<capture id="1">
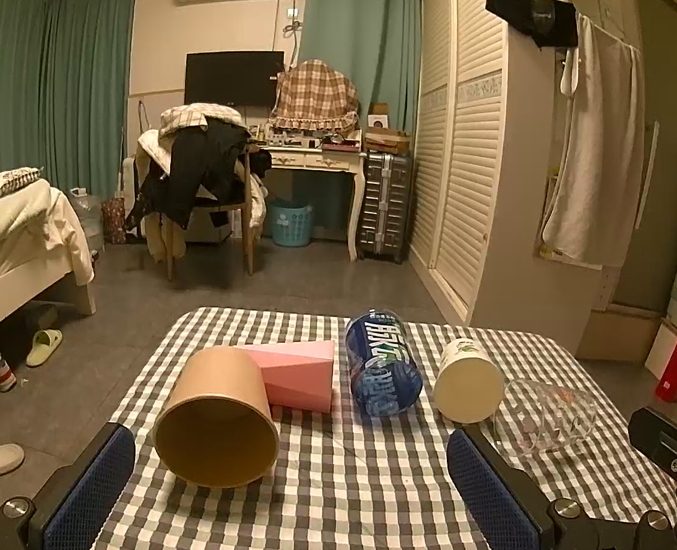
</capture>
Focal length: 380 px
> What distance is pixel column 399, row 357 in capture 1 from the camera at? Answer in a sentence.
It's 324mm away.
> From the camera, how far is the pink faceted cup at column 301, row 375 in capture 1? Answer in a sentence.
It's about 317mm away.
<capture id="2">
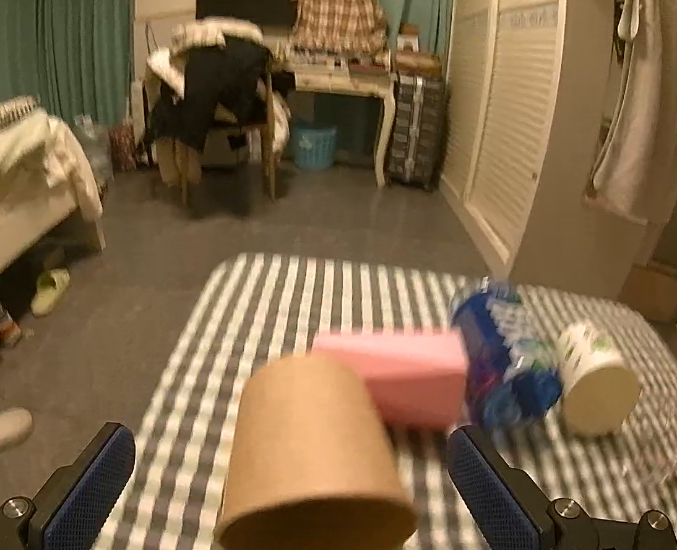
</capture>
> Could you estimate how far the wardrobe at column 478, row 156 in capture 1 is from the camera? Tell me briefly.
Around 1564mm.
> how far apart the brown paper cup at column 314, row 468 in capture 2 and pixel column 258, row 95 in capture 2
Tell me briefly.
Straight line: 1674mm.
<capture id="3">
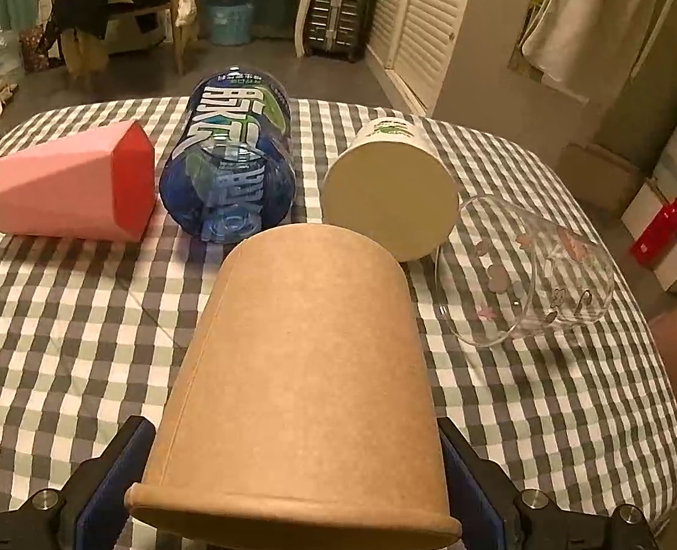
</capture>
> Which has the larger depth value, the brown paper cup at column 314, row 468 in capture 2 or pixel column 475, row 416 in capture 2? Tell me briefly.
Pixel column 475, row 416 in capture 2, I'd say.
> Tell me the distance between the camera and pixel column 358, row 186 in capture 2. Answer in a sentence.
It's about 2262mm away.
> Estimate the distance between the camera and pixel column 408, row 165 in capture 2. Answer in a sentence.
The depth is 2237mm.
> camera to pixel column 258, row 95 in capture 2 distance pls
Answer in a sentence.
The depth is 1518mm.
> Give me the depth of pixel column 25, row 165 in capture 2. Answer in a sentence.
That's 829mm.
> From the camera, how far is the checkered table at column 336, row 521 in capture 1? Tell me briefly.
Roughly 221mm.
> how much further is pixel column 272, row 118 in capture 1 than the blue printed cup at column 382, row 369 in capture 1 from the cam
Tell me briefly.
About 2130mm further away.
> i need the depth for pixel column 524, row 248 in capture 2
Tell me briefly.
Roughly 1259mm from the viewpoint.
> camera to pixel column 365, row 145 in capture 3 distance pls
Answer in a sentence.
The camera is 172mm from pixel column 365, row 145 in capture 3.
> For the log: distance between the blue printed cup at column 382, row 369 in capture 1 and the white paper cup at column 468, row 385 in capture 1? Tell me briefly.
About 90mm apart.
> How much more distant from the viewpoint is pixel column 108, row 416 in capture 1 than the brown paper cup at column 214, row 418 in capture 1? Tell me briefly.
Something like 610mm.
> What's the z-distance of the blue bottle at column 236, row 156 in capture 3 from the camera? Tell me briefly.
156mm.
